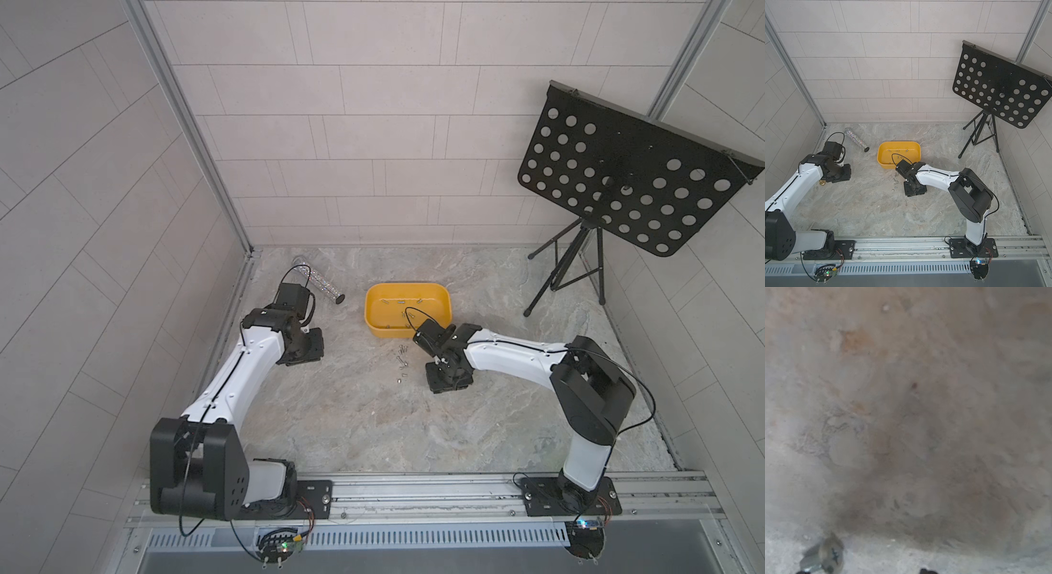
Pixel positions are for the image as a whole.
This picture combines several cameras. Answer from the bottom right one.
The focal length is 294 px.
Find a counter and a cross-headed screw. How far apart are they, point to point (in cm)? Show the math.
Counter: pixel (957, 344), depth ≈ 8.4 cm
Cross-headed screw: pixel (828, 556), depth ≈ 10.8 cm
Gap across the image ≈ 7.8 cm
Depth gap = 10.8 - 8.4 = 2.4 cm
Distance = sqrt(gap across the image^2 + depth gap^2) = sqrt(7.8^2 + 2.4^2) = 8.2 cm
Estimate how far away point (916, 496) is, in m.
0.101
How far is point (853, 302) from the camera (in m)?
0.081
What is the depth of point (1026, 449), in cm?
9.3
